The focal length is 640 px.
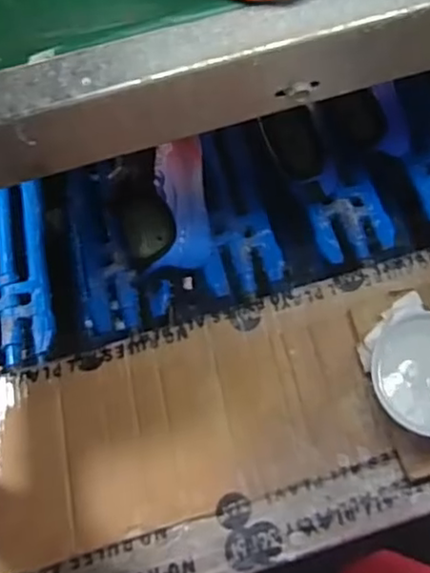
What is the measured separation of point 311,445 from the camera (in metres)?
0.674

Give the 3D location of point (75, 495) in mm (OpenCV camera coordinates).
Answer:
(-132, 191, 690)

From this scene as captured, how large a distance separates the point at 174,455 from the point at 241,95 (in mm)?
396

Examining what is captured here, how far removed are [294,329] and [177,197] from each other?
206 millimetres

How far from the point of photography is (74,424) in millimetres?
714

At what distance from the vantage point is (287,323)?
71.4cm

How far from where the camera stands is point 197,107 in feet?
1.401

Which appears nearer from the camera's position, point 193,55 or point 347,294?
point 193,55

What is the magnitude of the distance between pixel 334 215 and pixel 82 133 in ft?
1.418

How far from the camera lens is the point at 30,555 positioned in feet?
2.234

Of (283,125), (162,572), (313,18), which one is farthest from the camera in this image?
(283,125)

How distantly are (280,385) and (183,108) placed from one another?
0.358 m

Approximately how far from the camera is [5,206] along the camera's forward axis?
2.844ft

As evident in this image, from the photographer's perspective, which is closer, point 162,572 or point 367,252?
point 162,572

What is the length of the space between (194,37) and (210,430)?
423 mm

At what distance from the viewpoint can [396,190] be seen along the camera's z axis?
959mm

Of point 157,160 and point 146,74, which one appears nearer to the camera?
point 146,74

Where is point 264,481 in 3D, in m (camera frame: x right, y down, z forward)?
(0.049, 0.179, 0.673)

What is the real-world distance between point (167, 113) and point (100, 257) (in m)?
0.416

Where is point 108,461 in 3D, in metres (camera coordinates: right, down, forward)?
(-0.104, 0.164, 0.697)

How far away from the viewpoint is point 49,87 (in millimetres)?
393

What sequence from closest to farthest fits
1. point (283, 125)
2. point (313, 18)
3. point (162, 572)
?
point (313, 18) → point (162, 572) → point (283, 125)

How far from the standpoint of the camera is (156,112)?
425 millimetres
